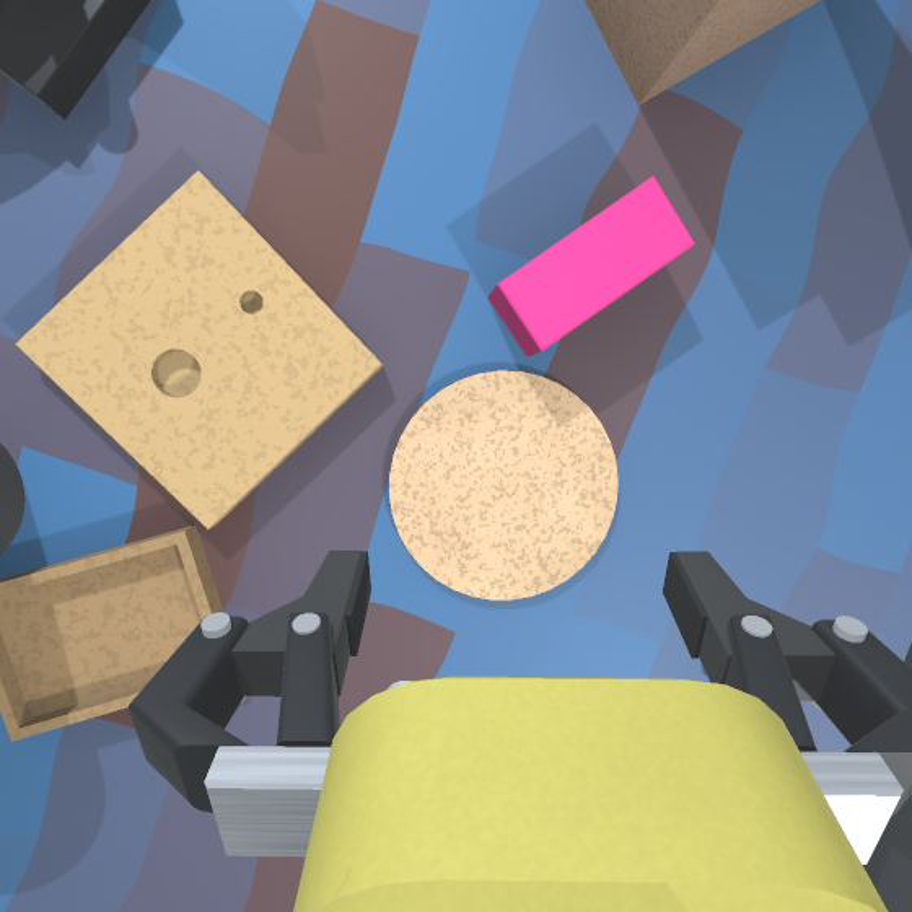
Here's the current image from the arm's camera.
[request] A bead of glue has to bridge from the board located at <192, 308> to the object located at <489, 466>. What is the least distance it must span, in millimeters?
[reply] 22
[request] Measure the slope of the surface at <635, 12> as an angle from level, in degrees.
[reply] 90
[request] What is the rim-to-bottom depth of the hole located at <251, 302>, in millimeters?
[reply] 5
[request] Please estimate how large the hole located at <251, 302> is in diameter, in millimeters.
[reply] 9
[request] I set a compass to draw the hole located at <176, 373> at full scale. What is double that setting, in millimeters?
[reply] 18
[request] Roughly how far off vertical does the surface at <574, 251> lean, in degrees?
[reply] 90
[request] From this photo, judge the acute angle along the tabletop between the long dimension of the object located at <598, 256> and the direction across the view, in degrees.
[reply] 35
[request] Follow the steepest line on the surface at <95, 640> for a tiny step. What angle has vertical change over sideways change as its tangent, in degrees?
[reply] 0
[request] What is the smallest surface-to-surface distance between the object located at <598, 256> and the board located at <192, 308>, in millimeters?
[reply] 50
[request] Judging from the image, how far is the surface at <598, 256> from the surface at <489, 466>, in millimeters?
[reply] 89
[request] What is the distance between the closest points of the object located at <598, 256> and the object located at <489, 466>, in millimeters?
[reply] 6
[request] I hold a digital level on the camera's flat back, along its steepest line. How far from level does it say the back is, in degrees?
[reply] 7
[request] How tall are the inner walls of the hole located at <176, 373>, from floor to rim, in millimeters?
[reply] 6
